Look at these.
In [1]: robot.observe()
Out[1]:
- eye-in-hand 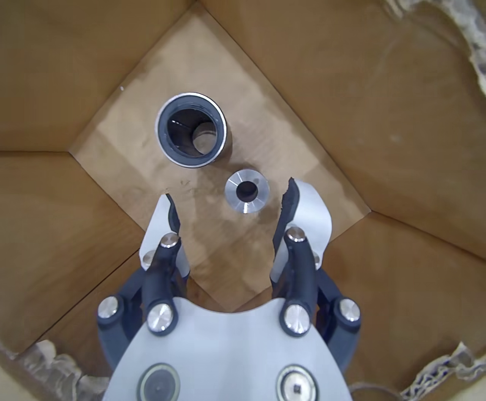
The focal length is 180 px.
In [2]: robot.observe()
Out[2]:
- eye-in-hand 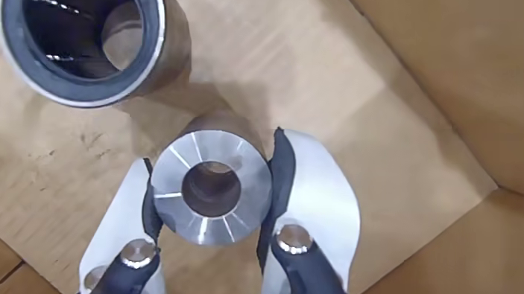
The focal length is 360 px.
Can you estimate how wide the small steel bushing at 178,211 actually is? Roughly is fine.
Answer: 36 millimetres
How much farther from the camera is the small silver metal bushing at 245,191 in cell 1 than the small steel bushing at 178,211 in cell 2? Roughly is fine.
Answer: 49 millimetres
